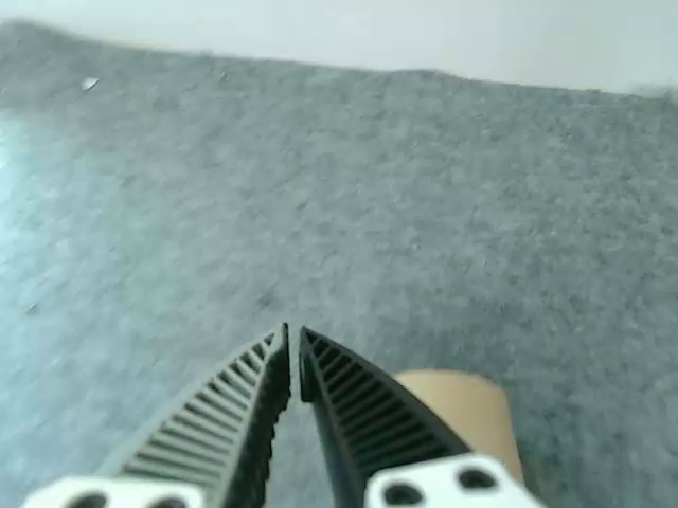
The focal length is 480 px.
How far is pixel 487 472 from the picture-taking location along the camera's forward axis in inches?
2.92

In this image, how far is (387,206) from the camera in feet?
0.91

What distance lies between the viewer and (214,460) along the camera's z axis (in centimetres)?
8.0

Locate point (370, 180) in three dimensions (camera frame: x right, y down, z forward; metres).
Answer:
(0.019, -0.045, 0.286)

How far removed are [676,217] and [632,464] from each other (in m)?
0.13

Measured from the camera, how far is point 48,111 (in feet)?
1.10

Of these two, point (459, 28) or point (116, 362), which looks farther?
point (459, 28)

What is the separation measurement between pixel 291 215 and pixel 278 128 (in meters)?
0.07

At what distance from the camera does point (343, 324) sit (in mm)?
245

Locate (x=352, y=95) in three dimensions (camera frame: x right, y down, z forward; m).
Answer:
(0.010, -0.107, 0.320)

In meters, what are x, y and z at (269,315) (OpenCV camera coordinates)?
(-0.036, 0.032, 0.251)

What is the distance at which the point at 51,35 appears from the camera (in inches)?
14.64

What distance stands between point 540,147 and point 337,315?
0.525 feet

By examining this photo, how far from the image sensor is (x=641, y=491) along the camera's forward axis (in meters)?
0.20

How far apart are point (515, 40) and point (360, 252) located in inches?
6.57

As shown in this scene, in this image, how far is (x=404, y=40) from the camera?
0.31 metres

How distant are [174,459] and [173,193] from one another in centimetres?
23.6

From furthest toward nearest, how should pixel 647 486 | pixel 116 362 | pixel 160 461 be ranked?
pixel 116 362
pixel 647 486
pixel 160 461

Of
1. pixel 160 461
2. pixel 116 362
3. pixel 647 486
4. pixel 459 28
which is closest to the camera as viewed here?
pixel 160 461

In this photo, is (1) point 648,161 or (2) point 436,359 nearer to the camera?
(2) point 436,359

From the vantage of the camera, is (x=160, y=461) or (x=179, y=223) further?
(x=179, y=223)

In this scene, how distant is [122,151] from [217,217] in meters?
0.09

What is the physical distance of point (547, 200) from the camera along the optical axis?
10.60 inches
